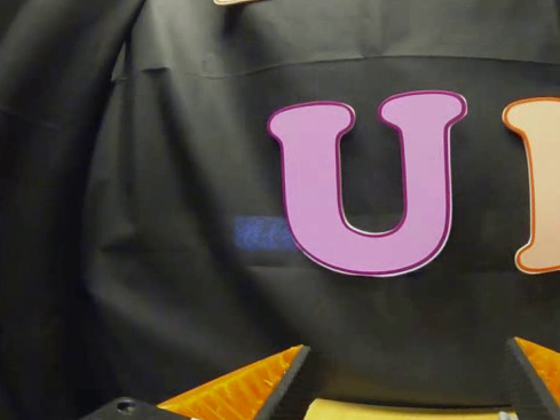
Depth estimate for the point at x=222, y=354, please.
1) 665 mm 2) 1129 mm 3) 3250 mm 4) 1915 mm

1

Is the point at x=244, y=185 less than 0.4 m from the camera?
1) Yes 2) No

2

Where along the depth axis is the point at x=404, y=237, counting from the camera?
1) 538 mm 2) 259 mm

1

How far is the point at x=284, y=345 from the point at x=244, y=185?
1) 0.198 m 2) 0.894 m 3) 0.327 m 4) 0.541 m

3

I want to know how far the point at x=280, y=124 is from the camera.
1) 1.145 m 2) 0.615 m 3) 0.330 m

2

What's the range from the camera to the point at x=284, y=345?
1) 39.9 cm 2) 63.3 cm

2

